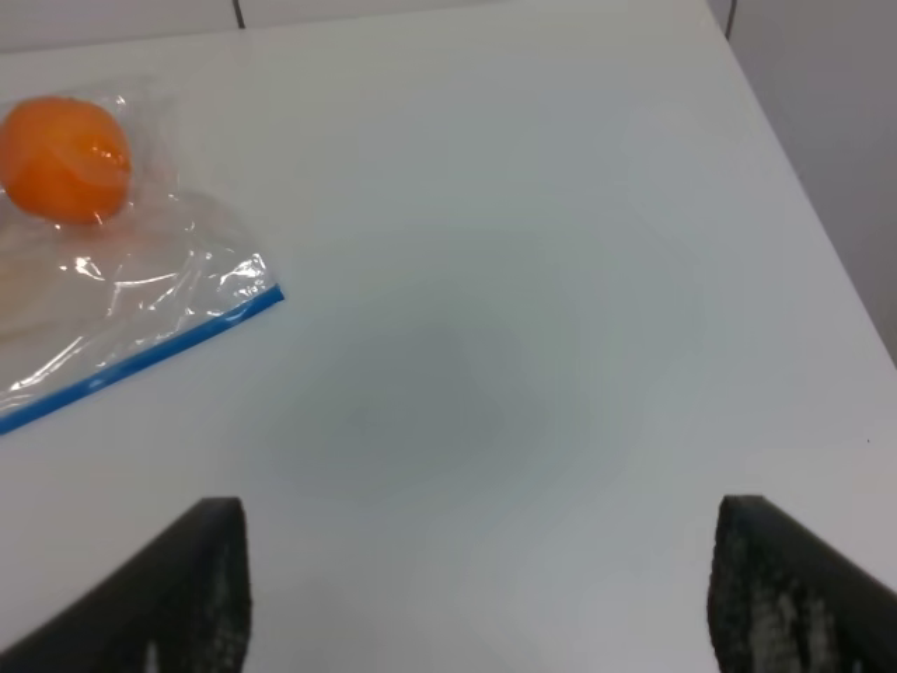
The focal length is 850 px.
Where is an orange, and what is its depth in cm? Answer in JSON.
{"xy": [63, 146], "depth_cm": 48.7}
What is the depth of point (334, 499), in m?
0.415
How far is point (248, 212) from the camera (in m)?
0.540
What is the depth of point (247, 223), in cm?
53.4
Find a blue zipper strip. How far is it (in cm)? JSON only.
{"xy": [269, 297], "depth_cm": 49.4}
